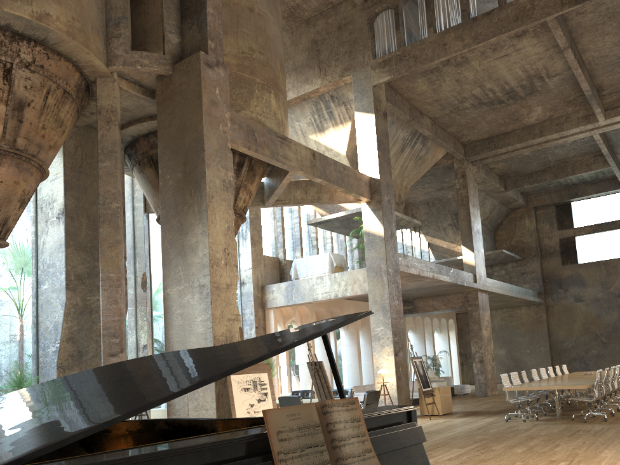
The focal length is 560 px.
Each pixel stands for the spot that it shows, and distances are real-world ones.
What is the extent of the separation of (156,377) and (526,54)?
16242 mm

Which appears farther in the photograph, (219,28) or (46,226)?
(46,226)

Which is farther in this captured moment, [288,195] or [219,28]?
[288,195]

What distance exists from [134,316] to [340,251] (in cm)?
2236

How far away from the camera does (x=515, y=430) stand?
10.3m

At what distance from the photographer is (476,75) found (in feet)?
54.3

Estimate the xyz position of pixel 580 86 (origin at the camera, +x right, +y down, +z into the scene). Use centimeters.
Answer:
(762, -407, 1639)

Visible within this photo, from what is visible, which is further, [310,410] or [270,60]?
[270,60]

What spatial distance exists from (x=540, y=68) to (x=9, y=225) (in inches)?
560

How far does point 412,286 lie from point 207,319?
1099 cm

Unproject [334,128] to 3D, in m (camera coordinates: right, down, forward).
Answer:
(0.74, -3.10, 17.33)

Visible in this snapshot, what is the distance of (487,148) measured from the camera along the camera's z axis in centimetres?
2099

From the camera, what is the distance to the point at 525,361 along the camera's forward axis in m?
27.4

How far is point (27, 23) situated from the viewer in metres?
8.05

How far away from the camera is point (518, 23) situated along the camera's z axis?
529 inches

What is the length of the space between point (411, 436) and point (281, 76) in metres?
11.9

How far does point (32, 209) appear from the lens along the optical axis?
36.8 meters

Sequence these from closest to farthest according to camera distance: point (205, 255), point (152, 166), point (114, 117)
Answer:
point (205, 255) < point (114, 117) < point (152, 166)

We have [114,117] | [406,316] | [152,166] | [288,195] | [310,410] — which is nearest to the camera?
[310,410]

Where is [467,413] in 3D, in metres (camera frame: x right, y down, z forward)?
(4.11, 4.67, 14.04)

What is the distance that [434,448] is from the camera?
8.69m

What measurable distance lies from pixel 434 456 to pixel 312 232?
41.9 ft

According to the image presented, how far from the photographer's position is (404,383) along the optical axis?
14.0 m
